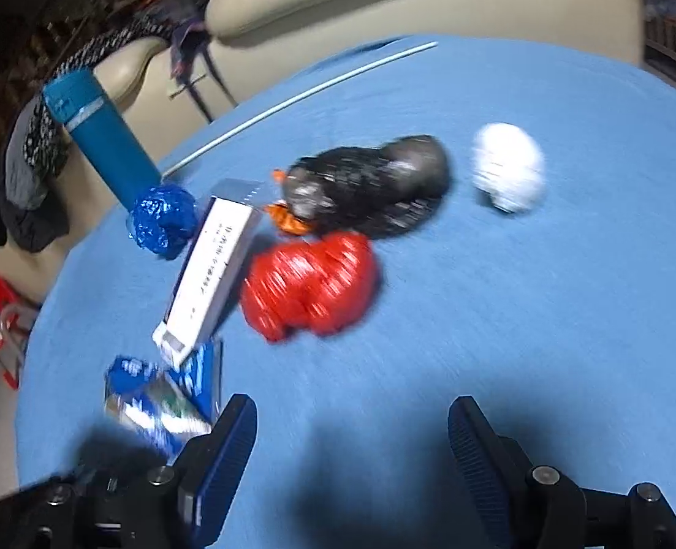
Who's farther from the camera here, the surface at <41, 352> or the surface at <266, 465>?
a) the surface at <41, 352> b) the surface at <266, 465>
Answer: a)
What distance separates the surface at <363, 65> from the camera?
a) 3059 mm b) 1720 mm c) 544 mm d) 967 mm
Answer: c)
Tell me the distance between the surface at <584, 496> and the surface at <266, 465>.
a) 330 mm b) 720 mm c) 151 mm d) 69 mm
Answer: c)
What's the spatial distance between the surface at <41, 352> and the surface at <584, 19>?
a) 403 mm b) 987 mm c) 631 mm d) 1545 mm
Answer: b)
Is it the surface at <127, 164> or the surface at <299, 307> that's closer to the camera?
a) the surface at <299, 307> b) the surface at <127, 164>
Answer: a)
